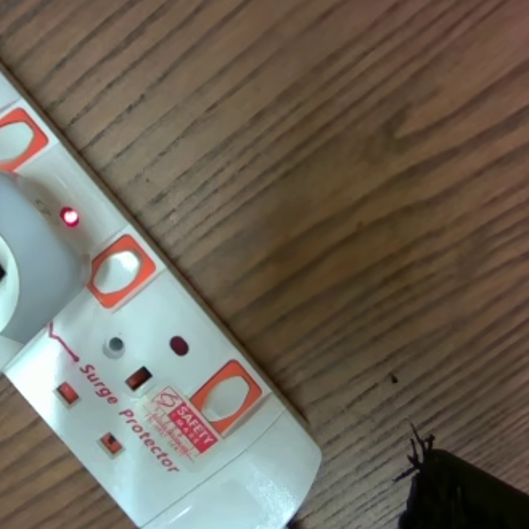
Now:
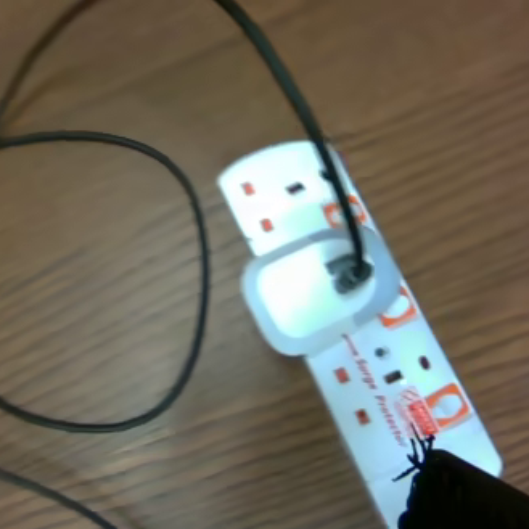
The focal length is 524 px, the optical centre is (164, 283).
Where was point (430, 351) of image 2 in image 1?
[184, 325]
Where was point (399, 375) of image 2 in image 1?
[147, 374]
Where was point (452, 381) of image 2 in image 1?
[230, 358]
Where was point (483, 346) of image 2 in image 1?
[285, 278]
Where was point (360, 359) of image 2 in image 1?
[85, 365]
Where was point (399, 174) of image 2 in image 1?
[102, 43]
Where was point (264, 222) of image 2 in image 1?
out of view
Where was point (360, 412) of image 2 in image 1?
[107, 438]
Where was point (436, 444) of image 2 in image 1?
[219, 458]
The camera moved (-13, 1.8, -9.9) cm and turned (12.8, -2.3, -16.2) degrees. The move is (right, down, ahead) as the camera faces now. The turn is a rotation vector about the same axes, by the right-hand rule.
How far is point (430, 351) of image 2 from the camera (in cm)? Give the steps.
Same point in image 1: (184, 325)
Lens distortion: small
With the camera's turn undone = (184, 325) rotated by (-12.8, 2.3, 16.2) degrees = (176, 453)
Disparity in x = 176 - 430 = -254 px
Pixels from centre = 176 - 164 = 12 px
Depth = (focal length × move right - pixels from centre × move ahead) / disparity = (524 × (-13) - 12 × (-9.9)) / (-254) = (-6812 - (-118.8)) / (-254) = -6693.2 / (-254) = 26.4 cm
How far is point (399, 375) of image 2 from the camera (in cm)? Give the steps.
Same point in image 1: (147, 374)
Lens distortion: small
With the camera's turn undone = (147, 374) rotated by (-12.8, 2.3, 16.2) degrees = (124, 494)
Disparity in x = 124 - 399 = -275 px
Pixels from centre = 124 - 164 = -40 px
Depth = (focal length × move right - pixels from centre × move ahead) / disparity = (524 × (-13) - (-40) × (-9.9)) / (-275) = (-6812 - 396) / (-275) = -7208 / (-275) = 26.2 cm
